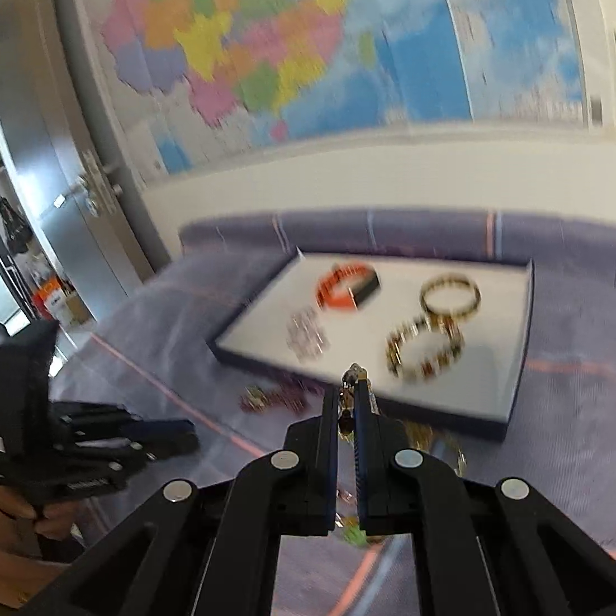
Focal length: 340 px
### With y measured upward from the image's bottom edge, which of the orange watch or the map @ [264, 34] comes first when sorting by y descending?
the map

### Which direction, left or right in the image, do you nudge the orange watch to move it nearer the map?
left

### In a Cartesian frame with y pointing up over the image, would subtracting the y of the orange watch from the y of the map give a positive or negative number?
positive

